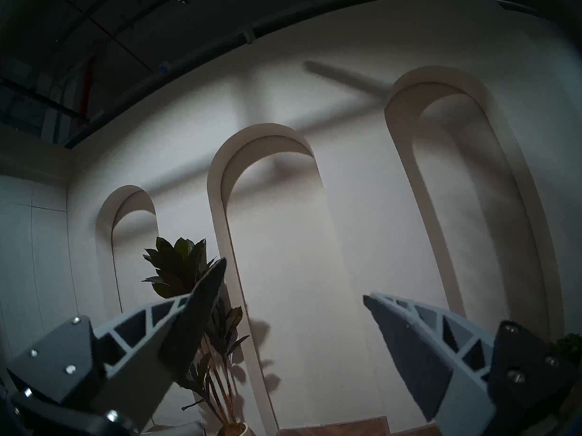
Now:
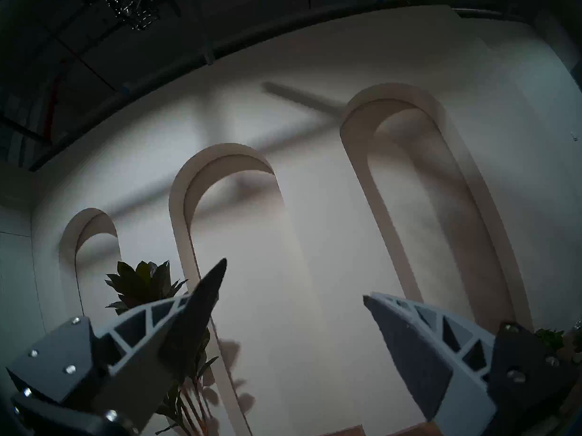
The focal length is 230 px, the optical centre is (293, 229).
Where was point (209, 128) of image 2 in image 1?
[248, 108]
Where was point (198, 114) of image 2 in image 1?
[237, 94]
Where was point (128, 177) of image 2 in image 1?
[167, 156]
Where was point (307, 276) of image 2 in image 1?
[341, 263]
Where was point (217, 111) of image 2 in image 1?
[257, 90]
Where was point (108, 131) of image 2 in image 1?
[146, 110]
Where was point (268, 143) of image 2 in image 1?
[308, 123]
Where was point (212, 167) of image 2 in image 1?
[250, 148]
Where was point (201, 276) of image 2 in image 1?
[235, 256]
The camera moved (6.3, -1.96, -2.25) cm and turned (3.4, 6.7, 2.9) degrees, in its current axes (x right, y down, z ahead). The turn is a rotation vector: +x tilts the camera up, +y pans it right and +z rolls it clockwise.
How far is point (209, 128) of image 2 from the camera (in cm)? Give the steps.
Same point in image 1: (248, 108)
Lens distortion: small
Corrected for the turn = (248, 108) rotated by (-3.4, -6.7, -2.9) degrees = (215, 125)
Shift in x = 215 - 209 = 6 px, too small to triangulate
Depth: about 165.0 cm
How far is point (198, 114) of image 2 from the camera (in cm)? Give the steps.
Same point in image 1: (237, 94)
Lens distortion: too large to triangulate
Depth: about 168.6 cm
